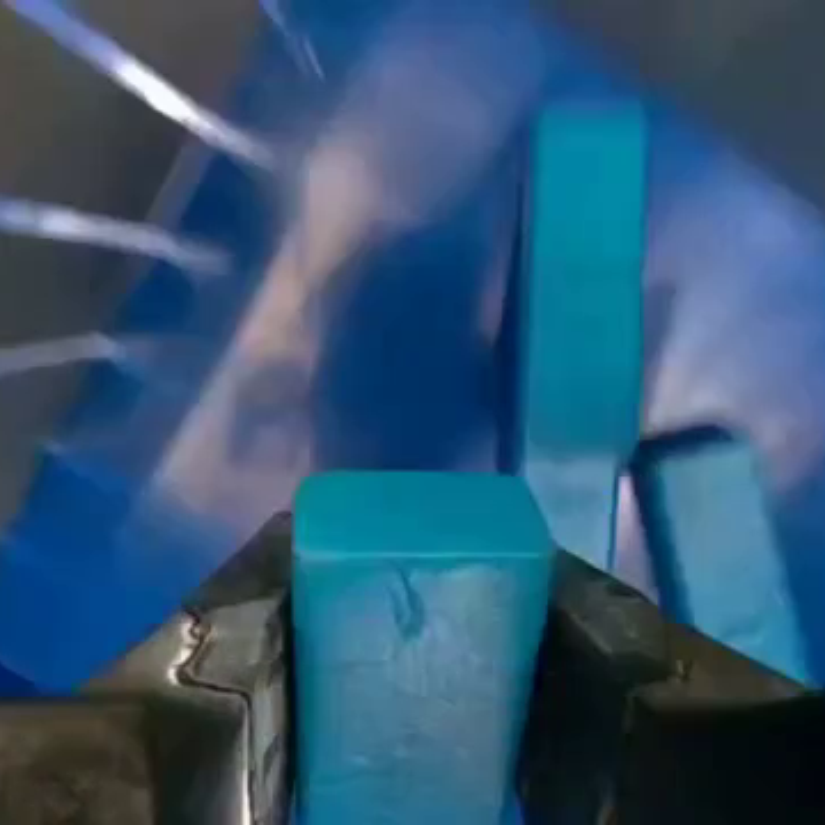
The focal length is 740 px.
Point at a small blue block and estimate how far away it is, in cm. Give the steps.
Position in the image: (718, 564)
Edge pixels: (655, 578), (780, 548)
Apparent size = sqrt((780 - 655)^2 + (578 - 548)^2) = 129 px
Physical size ≈ 3.0 cm
Distance from the camera = focal length * physical size / apparent size = 740 * 3.0 / 129 = 17.2 cm
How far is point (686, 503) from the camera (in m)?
0.182
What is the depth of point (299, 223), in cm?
19.8
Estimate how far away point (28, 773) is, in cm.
3.5
